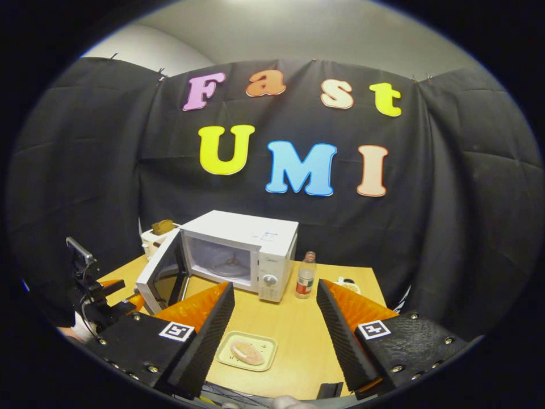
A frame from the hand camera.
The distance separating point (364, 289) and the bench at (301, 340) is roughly 15.6 in.
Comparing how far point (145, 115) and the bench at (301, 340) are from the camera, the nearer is the bench at (301, 340).
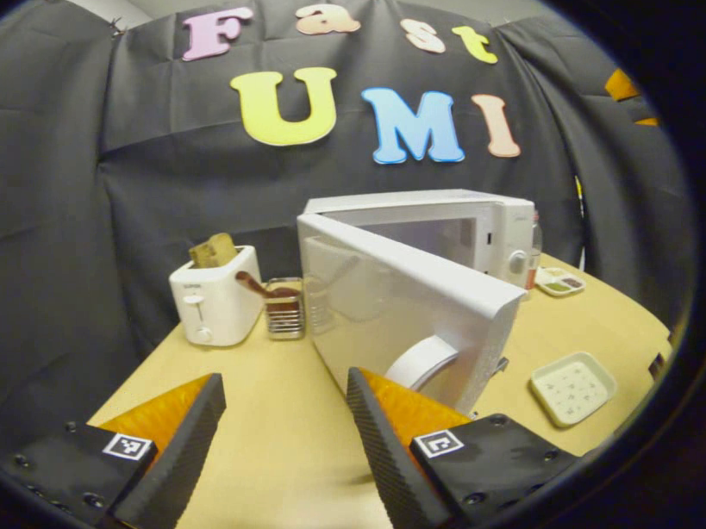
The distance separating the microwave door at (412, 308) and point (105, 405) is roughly 18.6 in.
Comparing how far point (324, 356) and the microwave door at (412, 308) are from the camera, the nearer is the microwave door at (412, 308).
